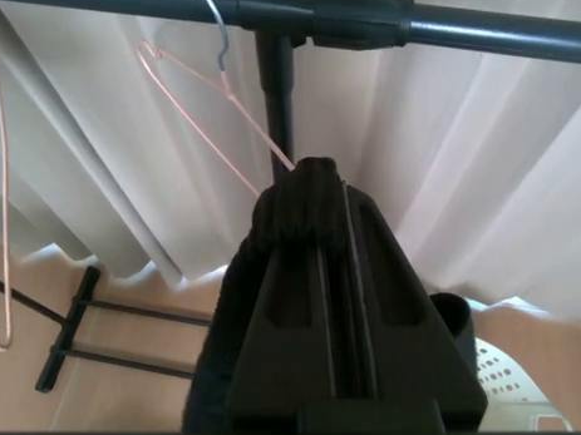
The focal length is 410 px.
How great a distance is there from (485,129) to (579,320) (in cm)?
101.7

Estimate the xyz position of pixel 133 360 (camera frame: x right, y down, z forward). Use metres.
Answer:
(-0.494, 0.452, 1.301)

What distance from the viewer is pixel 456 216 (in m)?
0.890

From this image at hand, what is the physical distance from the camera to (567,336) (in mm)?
1308

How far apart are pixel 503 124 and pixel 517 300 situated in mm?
886

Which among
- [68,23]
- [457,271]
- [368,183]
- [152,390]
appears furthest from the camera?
[152,390]

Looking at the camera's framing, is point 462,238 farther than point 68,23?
Yes

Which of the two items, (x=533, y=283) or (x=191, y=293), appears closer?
(x=533, y=283)

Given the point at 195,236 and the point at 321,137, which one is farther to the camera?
the point at 195,236

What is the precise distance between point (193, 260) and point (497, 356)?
892mm

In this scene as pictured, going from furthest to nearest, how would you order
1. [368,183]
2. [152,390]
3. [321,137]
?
[152,390], [368,183], [321,137]

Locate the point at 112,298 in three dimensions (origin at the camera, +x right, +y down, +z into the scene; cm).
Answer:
(-60.4, 27.7, 140.2)

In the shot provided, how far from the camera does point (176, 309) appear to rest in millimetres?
1381

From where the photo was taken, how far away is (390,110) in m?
0.666

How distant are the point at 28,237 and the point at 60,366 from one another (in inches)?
18.01

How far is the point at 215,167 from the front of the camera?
829mm

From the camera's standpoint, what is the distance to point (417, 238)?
3.302ft

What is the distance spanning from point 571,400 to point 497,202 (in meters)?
0.843

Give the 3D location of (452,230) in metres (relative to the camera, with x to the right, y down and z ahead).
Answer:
(0.377, 0.029, 0.942)

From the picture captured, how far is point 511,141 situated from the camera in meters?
0.652

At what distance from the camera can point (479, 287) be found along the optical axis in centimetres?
120.3

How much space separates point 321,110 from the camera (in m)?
0.662

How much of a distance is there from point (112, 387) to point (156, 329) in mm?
210
